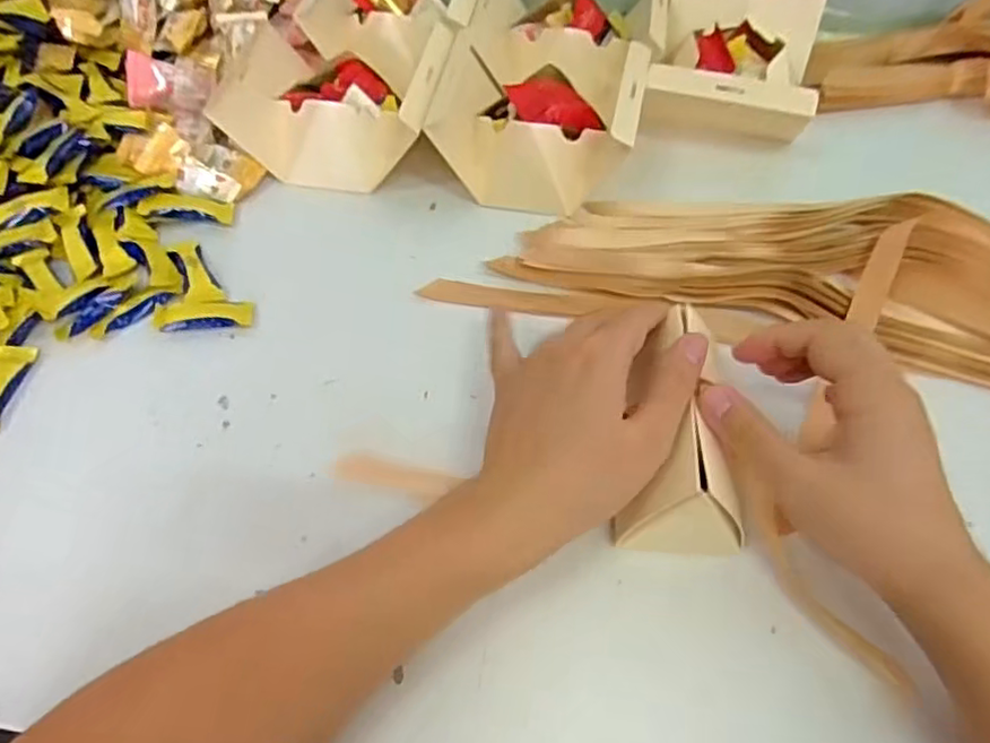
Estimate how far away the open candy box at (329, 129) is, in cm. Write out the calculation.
Edge pixels: (206, 108), (428, 107)
True span: about 17.8 cm
Span in the image = sqrt((428 - 206)^2 + (108 - 107)^2) = 222 px
Focal length: about 690 px
Distance = focal length * true span / span in the image = 690 * 17.8 / 222 = 55.3 cm
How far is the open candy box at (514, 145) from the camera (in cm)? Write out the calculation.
Edge pixels: (423, 122), (639, 122)
True span: about 16.7 cm
Span in the image = 639 - 423 = 216 px
Distance = focal length * true span / span in the image = 690 * 16.7 / 216 = 53.3 cm
